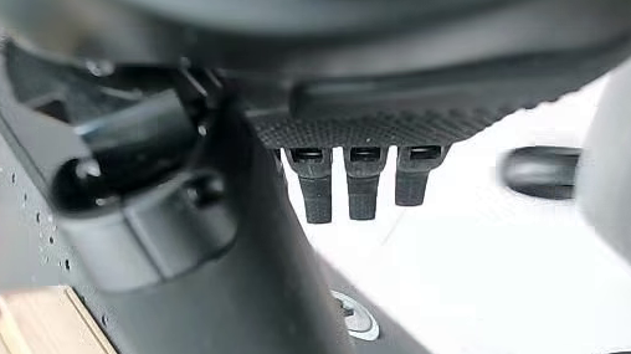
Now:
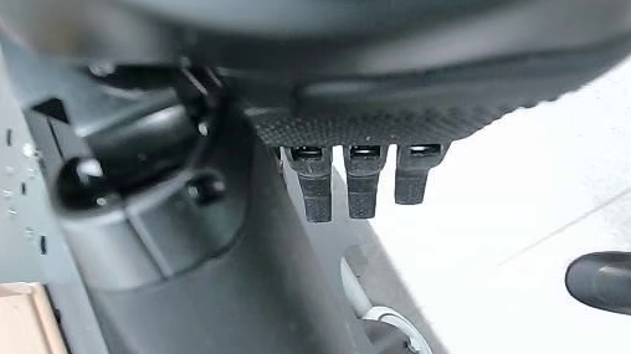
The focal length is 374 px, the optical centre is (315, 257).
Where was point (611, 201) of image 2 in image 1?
hidden
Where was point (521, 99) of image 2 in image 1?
on the gripper
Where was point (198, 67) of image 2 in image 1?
on the gripper
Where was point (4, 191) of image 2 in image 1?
[40, 245]
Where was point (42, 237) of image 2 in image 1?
[66, 262]
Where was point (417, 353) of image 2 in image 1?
[352, 306]
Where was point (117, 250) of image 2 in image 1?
on the gripper
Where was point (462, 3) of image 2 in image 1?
on the gripper
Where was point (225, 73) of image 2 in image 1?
on the gripper
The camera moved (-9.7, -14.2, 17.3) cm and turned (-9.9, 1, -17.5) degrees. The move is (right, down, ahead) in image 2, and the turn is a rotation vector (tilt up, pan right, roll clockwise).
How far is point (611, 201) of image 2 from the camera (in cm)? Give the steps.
Match in image 1: hidden, so can't triangulate
Depth ≈ 41.3 cm
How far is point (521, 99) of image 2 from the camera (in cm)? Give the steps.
Match in image 1: it moves with the camera, so can't triangulate
Depth ≈ 6.2 cm
